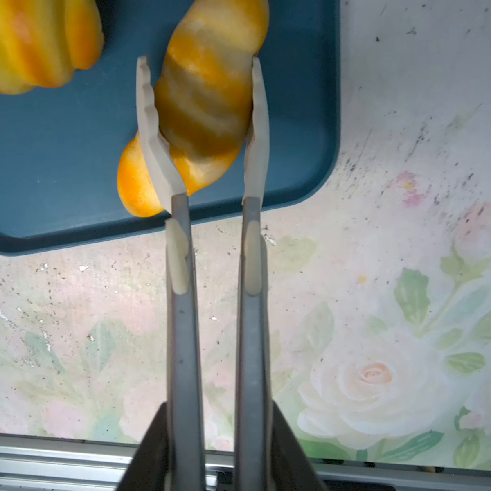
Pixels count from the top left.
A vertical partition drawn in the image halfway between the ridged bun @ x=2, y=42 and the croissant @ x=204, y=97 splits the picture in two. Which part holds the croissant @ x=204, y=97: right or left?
right

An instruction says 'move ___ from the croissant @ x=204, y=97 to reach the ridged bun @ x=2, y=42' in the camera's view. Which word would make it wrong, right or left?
right

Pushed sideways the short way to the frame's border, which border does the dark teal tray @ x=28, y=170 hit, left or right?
left

